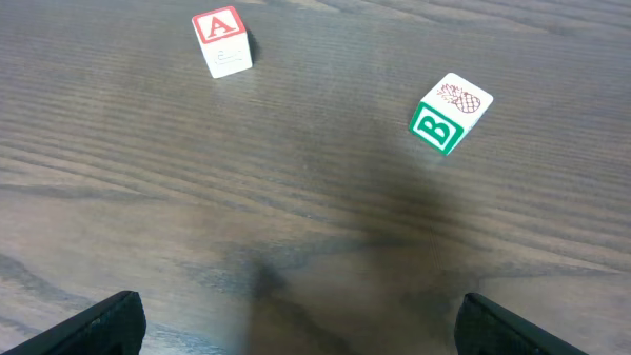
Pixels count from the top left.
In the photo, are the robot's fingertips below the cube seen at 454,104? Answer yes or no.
yes
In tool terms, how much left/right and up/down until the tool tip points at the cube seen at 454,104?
right 9.0 centimetres and up 3.1 centimetres
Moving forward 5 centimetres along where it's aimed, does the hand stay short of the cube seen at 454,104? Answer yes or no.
yes
